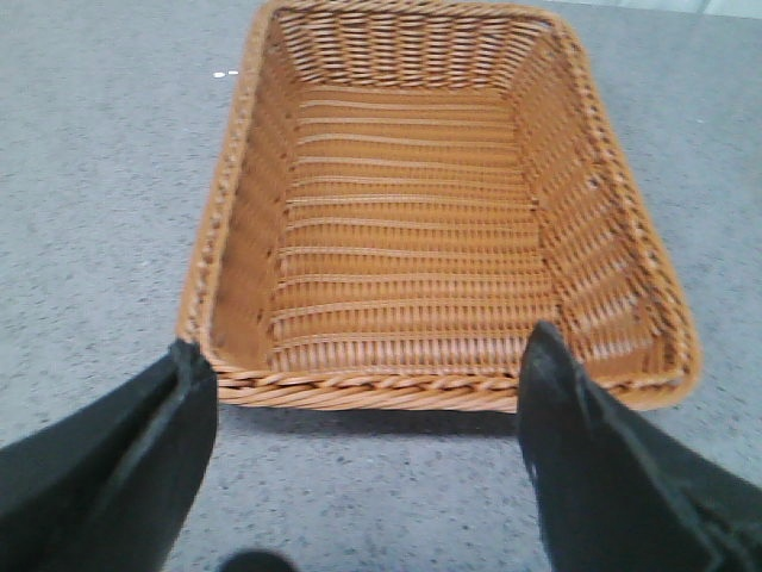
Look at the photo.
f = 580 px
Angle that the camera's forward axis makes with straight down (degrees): 38 degrees
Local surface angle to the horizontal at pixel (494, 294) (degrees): 0 degrees
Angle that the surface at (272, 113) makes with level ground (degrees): 68 degrees
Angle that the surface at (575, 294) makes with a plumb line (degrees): 34 degrees
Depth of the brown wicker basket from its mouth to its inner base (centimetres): 5.3cm
